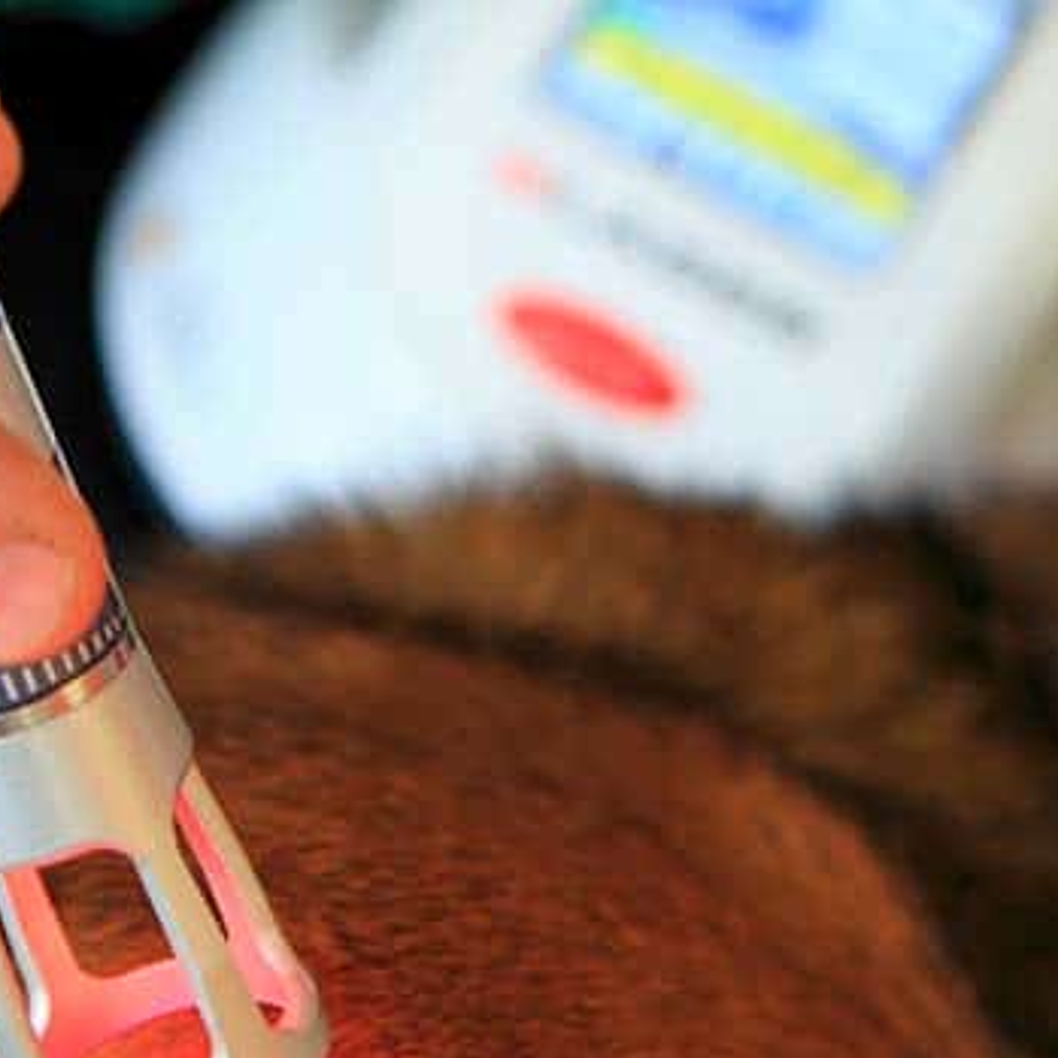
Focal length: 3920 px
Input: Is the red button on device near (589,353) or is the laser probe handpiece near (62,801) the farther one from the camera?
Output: red button on device
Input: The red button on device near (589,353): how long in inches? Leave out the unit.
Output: 1.2
